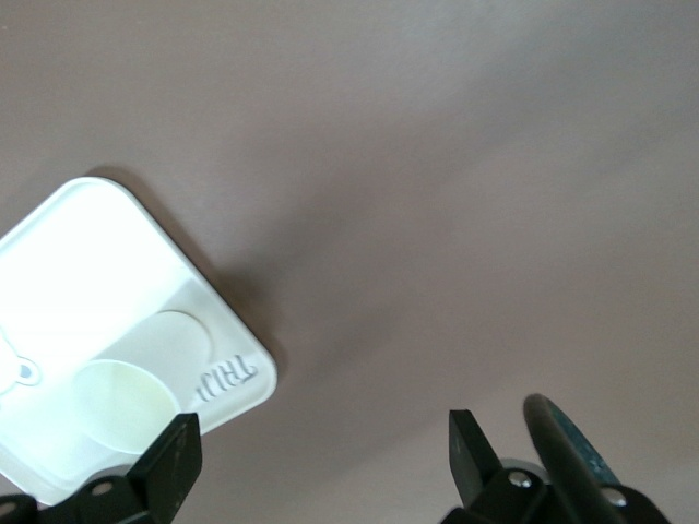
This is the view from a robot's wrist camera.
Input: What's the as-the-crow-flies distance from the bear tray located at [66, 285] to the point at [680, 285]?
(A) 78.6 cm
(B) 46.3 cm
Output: (B)
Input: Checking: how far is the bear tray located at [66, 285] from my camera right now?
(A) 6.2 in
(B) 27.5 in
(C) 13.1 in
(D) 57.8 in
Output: (C)
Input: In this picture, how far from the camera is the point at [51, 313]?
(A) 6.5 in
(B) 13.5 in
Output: (B)
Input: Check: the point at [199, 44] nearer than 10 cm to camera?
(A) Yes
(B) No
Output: (B)
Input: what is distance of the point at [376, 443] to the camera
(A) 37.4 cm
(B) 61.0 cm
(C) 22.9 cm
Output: (A)
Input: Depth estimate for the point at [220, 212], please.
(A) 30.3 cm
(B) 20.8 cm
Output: (A)
